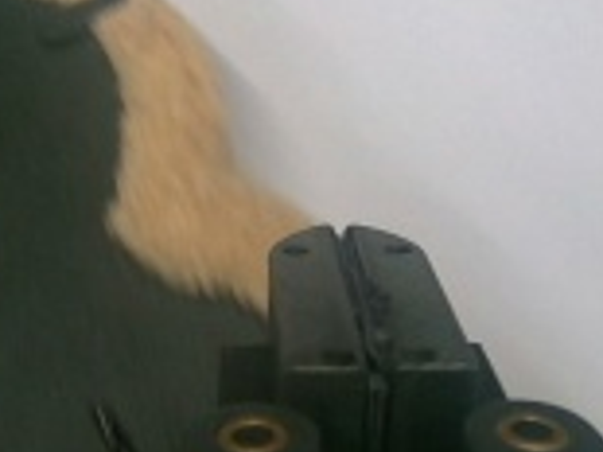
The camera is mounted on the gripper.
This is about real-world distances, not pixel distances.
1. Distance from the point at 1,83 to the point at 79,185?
31 millimeters
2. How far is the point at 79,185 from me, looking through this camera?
154 millimeters
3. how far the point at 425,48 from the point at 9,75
99 millimeters
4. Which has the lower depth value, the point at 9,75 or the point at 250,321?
the point at 250,321
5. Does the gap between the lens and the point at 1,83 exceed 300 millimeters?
no
